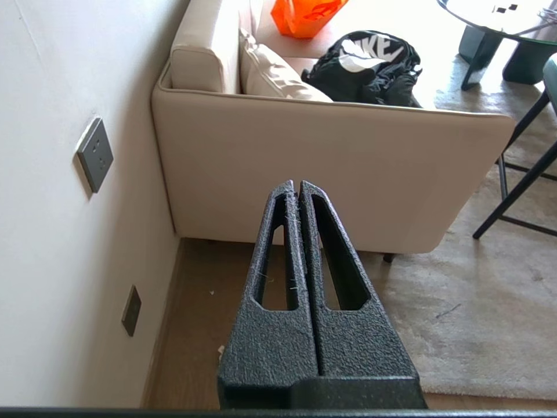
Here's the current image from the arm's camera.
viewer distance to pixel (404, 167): 37.8in
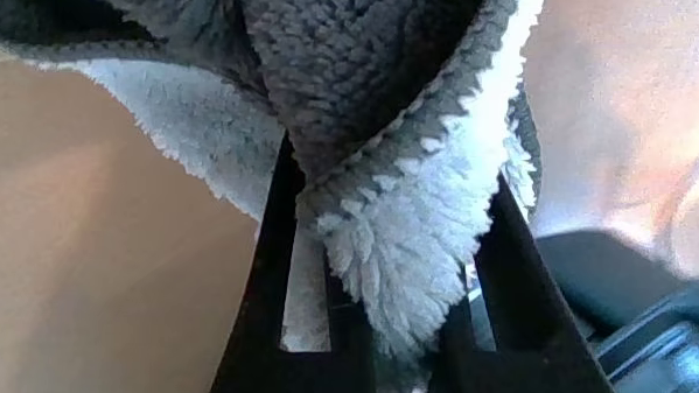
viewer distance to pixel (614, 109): 27.4in
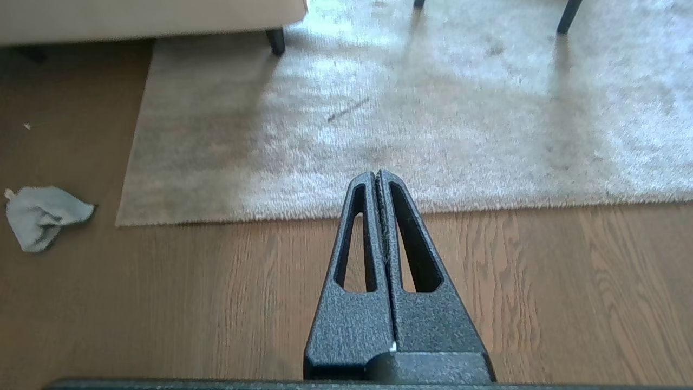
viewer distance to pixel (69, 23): 28.0in
